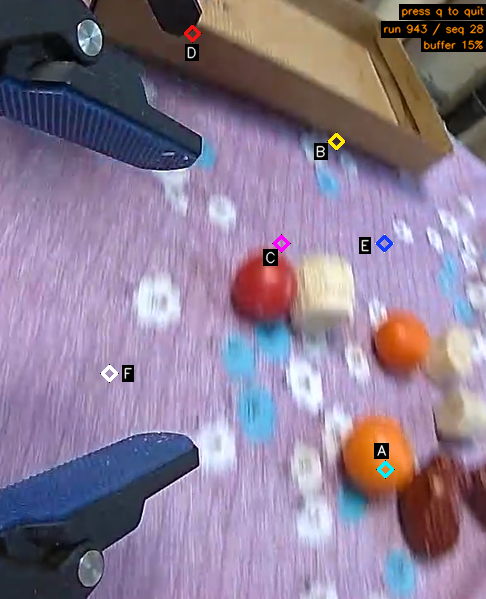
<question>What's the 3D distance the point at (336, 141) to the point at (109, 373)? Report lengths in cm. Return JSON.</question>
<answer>{"value_cm": 26.7}</answer>
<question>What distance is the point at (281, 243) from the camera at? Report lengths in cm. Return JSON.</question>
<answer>{"value_cm": 28.3}</answer>
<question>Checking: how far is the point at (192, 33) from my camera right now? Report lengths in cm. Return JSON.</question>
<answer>{"value_cm": 27.1}</answer>
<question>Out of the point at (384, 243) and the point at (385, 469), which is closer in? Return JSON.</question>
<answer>{"value": "point at (385, 469)"}</answer>
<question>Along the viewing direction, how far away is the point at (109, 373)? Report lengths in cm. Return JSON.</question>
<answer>{"value_cm": 19.1}</answer>
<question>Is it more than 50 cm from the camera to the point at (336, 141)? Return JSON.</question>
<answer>{"value": false}</answer>
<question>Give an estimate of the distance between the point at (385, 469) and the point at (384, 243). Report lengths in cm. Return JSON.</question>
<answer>{"value_cm": 18.1}</answer>
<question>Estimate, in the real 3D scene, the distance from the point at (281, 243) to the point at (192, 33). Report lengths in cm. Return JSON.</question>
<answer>{"value_cm": 13.6}</answer>
